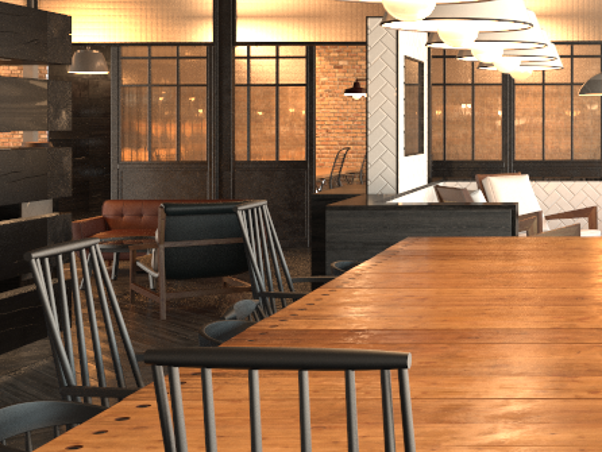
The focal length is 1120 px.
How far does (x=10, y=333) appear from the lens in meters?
6.60

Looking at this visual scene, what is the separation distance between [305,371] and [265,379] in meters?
0.96

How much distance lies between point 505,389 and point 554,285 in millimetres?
1461

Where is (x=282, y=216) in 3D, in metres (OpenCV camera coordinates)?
(-0.15, -0.11, 12.75)

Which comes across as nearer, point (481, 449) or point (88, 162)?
point (481, 449)

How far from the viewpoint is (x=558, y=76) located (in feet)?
38.8

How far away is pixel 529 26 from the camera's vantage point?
2634 mm

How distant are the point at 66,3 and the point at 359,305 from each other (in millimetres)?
9287

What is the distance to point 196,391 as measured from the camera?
241 centimetres

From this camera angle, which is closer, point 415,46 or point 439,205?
point 439,205

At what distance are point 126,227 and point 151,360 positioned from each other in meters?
9.77

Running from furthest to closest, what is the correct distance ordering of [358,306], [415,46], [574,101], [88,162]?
1. [88,162]
2. [574,101]
3. [415,46]
4. [358,306]

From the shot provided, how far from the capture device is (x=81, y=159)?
60.4 feet

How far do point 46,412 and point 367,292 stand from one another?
48.7 inches

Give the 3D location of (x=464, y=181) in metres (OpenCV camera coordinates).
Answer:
(1.50, -0.40, 10.39)

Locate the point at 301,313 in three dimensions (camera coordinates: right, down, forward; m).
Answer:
(0.02, 0.25, 3.33)

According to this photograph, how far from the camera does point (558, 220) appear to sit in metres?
10.2

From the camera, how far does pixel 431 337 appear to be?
2.86 metres

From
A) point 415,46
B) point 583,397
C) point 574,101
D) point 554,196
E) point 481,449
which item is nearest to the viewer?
point 481,449

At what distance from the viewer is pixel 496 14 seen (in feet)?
8.10

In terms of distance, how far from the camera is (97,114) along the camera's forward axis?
18865 mm

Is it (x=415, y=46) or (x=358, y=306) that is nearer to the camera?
(x=358, y=306)

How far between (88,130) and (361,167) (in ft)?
17.0
